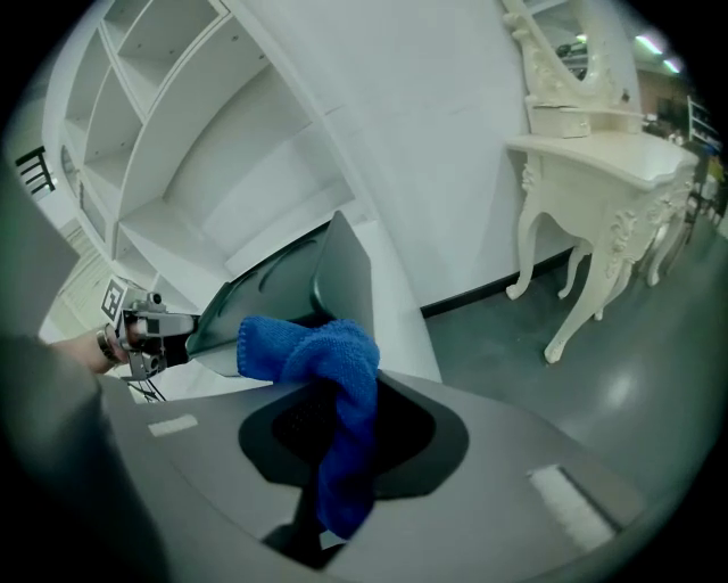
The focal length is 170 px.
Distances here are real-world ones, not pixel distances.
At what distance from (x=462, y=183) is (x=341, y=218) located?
0.554m

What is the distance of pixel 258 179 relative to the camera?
47.2cm

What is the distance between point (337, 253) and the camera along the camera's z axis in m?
0.137

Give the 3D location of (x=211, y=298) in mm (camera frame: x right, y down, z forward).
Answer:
(-629, 44, 578)

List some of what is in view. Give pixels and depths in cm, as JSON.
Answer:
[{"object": "cloth", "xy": [323, 353], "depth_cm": 8.5}, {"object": "box", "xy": [273, 285], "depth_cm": 16.1}]

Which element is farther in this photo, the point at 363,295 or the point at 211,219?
the point at 211,219

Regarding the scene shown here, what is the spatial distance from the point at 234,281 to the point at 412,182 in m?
0.566

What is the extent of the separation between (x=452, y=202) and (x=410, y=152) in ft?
0.752

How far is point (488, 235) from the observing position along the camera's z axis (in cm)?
61.2

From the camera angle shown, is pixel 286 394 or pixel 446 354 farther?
pixel 446 354

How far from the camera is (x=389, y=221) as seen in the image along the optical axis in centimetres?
60.1

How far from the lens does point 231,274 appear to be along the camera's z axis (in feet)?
2.280

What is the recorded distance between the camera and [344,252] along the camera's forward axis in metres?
0.151

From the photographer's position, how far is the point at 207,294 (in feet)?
1.863

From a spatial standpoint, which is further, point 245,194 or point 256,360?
point 245,194

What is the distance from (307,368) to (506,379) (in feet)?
3.033

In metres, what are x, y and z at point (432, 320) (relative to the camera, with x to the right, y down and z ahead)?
(0.410, 0.188, 0.950)

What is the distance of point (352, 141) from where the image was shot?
16.50 inches
